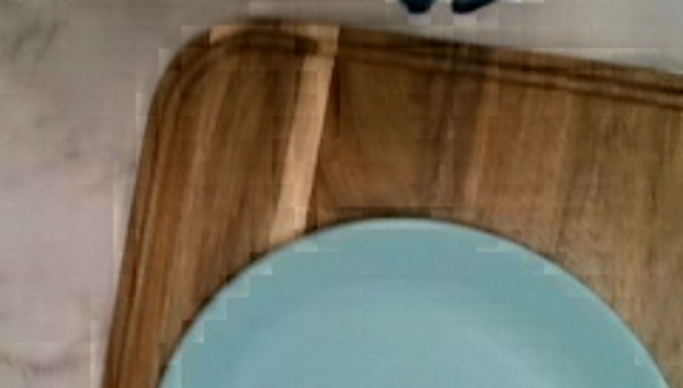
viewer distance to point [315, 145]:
440mm.
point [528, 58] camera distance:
428mm.
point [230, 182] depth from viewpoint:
444mm.
